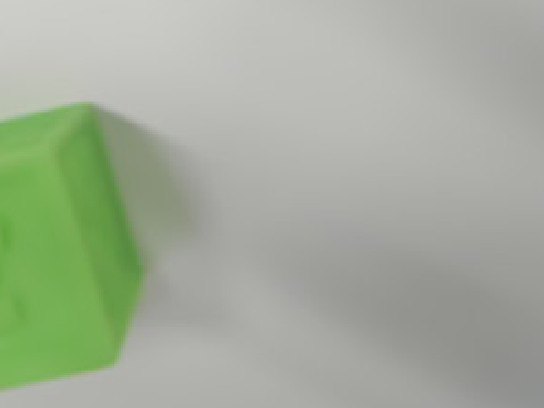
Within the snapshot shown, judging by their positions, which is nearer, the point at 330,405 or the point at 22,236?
the point at 22,236

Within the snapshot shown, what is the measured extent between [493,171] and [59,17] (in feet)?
0.412

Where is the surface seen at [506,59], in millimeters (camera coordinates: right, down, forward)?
(63, -39, 250)

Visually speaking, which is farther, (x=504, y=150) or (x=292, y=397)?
(x=292, y=397)

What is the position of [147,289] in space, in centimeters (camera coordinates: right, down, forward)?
(-3.6, 2.5, 26.9)

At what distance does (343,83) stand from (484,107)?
0.128 ft

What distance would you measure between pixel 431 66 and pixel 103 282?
10.4 centimetres

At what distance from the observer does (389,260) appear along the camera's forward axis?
0.266 m

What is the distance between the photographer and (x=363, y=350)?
0.274 m

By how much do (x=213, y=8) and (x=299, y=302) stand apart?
0.287 ft

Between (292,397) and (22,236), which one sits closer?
(22,236)

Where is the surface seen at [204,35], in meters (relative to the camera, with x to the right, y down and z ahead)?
(-0.018, -0.045, 0.248)

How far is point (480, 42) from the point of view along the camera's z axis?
0.815 feet

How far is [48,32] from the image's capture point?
248mm

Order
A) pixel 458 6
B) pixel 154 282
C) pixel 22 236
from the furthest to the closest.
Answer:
1. pixel 154 282
2. pixel 458 6
3. pixel 22 236

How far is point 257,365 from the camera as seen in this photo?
0.276 metres

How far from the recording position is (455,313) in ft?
0.888

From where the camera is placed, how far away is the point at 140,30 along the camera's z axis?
0.812ft

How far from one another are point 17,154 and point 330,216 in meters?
0.093

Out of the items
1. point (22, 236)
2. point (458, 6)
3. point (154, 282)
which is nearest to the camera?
point (22, 236)

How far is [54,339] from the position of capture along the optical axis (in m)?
0.216

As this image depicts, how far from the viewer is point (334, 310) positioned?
27.0cm

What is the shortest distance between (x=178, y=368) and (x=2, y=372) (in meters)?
0.068
